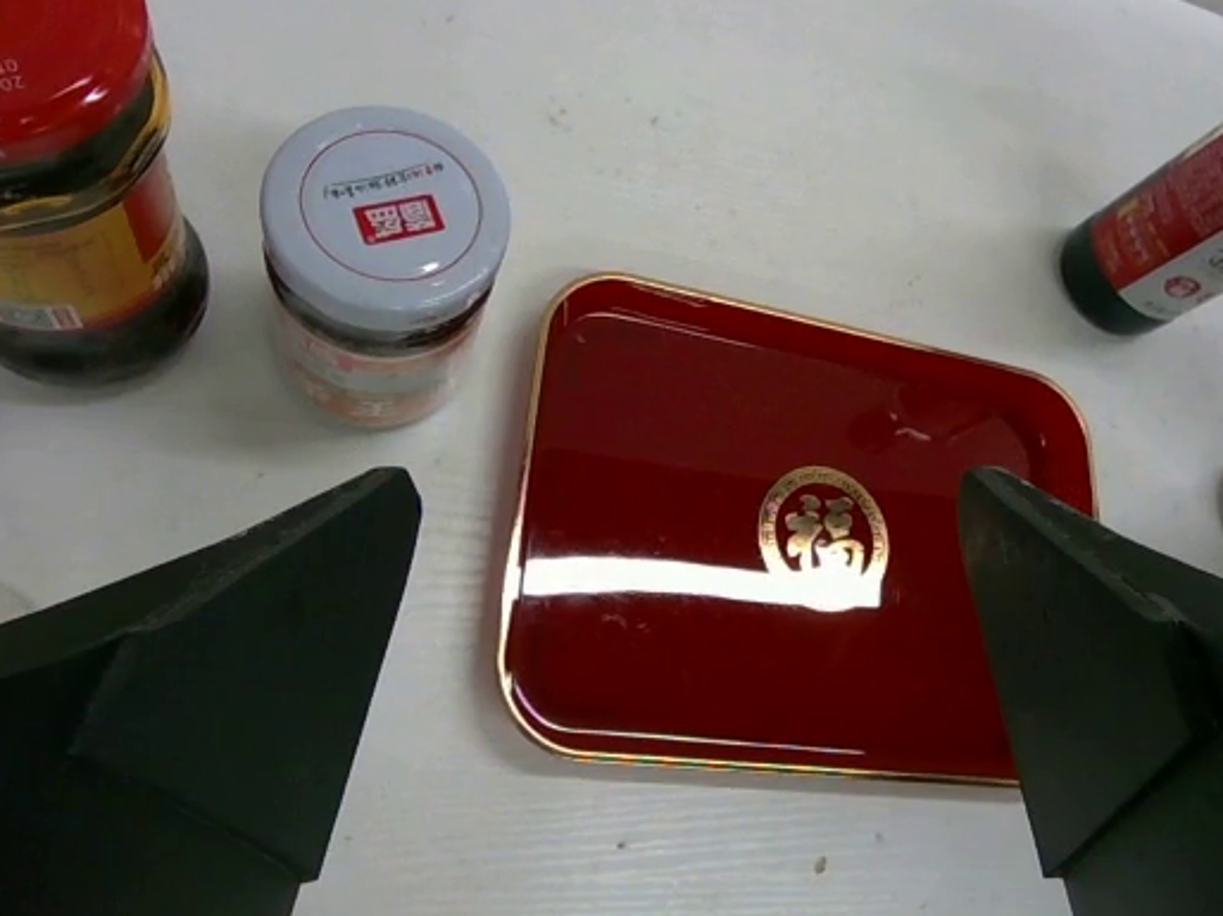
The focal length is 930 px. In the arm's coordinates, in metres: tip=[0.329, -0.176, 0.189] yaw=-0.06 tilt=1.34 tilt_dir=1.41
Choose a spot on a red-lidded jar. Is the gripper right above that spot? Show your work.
Red-lidded jar: at (89, 265)
Going straight down, the gripper lands at: (483, 650)
Error right in the image: about -0.117 m
Error up in the image: about 0.074 m
Image right, in the arm's axes = (cos(yaw), sin(yaw)) = (cos(-0.06), sin(-0.06)) = (0.998, -0.060)
Image up, in the arm's axes = (-sin(yaw), cos(yaw)) = (0.060, 0.998)
Move = error right * image right + error up * image up = -0.117 * (0.998, -0.060) + 0.074 * (0.060, 0.998) = (-0.112, 0.081) m
Target = tip + move = (0.329, -0.176) + (-0.112, 0.081) = (0.217, -0.095) m
Distance to move = sqrt((-0.112)^2 + 0.081^2) = 0.138 m
Lined up (within 0.02 m)? 0.138 >= 0.02, so no
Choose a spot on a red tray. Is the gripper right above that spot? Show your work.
Red tray: at (738, 586)
Going straight down, the gripper lands at: (483, 650)
Error right in the image: about 0.088 m
Error up in the image: about 0.028 m
Image right, in the arm's axes = (cos(yaw), sin(yaw)) = (cos(-0.06), sin(-0.06)) = (0.998, -0.060)
Image up, in the arm's axes = (-sin(yaw), cos(yaw)) = (0.060, 0.998)
Move = error right * image right + error up * image up = 0.088 * (0.998, -0.060) + 0.028 * (0.060, 0.998) = (0.090, 0.023) m
Target = tip + move = (0.329, -0.176) + (0.090, 0.023) = (0.419, -0.153) m
Distance to move = sqrt(0.090^2 + 0.023^2) = 0.093 m
Lined up (within 0.02 m)? 0.093 >= 0.02, so no
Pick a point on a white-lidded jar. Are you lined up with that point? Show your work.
White-lidded jar: at (384, 208)
Going straight down, the gripper lands at: (483, 650)
Error right in the image: about -0.052 m
Error up in the image: about 0.093 m
Image right, in the arm's axes = (cos(yaw), sin(yaw)) = (cos(-0.06), sin(-0.06)) = (0.998, -0.060)
Image up, in the arm's axes = (-sin(yaw), cos(yaw)) = (0.060, 0.998)
Move = error right * image right + error up * image up = -0.052 * (0.998, -0.060) + 0.093 * (0.060, 0.998) = (-0.046, 0.096) m
Target = tip + move = (0.329, -0.176) + (-0.046, 0.096) = (0.283, -0.080) m
Distance to move = sqrt((-0.046)^2 + 0.096^2) = 0.106 m
Lined up (within 0.02 m)? 0.106 >= 0.02, so no
